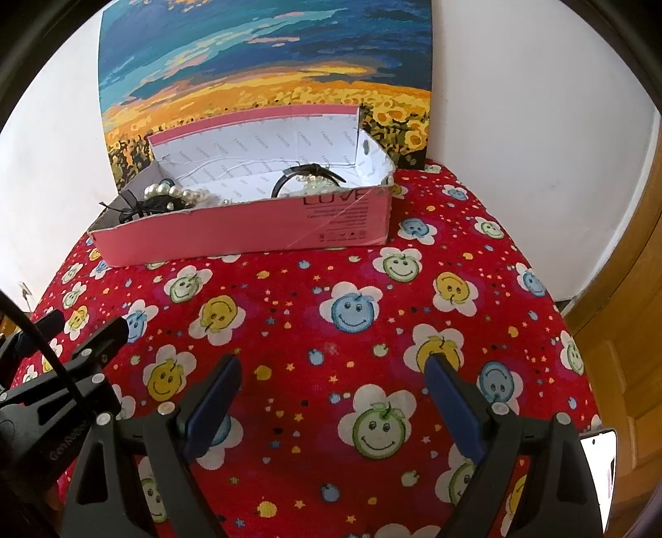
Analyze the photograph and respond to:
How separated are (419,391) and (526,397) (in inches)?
2.84

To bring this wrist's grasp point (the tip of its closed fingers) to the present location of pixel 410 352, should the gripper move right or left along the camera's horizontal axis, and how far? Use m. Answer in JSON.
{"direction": "right", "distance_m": 0.043}

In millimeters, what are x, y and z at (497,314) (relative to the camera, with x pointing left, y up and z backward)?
(-114, -19, -148)

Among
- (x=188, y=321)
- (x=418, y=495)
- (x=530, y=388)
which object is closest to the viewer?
(x=418, y=495)

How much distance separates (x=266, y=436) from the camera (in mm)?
104

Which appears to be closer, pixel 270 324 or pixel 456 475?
pixel 456 475

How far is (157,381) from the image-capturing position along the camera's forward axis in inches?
4.67

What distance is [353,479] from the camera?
0.090m

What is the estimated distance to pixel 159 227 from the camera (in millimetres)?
156

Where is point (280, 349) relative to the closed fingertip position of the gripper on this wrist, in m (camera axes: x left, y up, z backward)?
(0.030, 0.001, -0.008)

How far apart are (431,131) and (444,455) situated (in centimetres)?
40.3

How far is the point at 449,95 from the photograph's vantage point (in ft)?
0.885

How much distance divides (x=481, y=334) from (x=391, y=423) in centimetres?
8.1

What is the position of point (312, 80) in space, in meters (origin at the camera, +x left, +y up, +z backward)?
(0.024, 0.249, -0.231)

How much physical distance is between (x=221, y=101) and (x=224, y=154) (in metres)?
0.075

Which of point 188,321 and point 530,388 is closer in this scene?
point 530,388

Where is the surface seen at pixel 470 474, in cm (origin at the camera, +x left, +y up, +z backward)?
(-6.7, -9.1, -8.4)

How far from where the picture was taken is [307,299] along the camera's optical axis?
0.526 feet

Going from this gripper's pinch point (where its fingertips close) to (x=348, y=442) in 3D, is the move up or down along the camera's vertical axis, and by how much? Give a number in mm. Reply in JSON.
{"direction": "down", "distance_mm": 36}

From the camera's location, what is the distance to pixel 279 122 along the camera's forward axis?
9.65 inches

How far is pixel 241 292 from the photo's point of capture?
6.48 inches

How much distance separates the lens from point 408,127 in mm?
274

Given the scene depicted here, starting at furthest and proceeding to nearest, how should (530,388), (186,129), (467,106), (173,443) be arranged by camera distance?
1. (467,106)
2. (186,129)
3. (530,388)
4. (173,443)

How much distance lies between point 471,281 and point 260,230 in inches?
6.26

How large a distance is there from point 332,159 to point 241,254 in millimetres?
184

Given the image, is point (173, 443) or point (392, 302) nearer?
point (173, 443)

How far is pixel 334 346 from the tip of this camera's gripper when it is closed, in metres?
0.011
